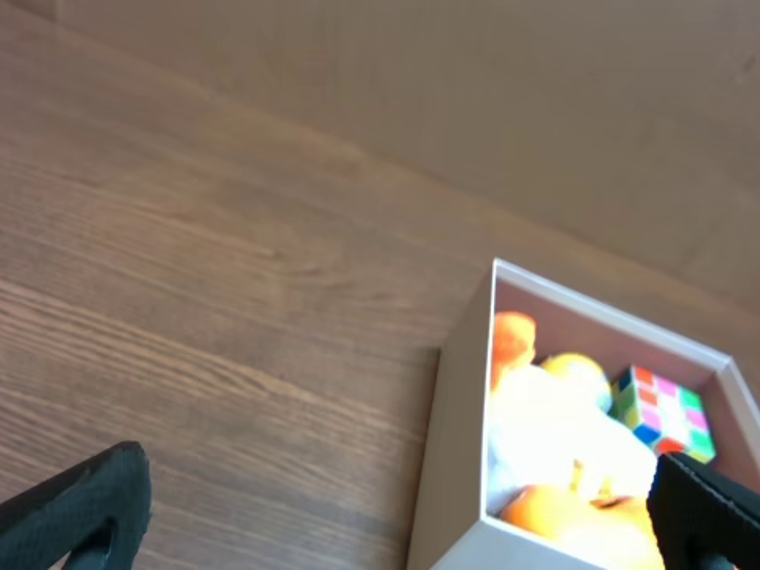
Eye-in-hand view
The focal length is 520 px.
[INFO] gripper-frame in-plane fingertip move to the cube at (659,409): right 17.8 centimeters / down 15.9 centimeters
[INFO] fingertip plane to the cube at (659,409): 21.0 centimeters
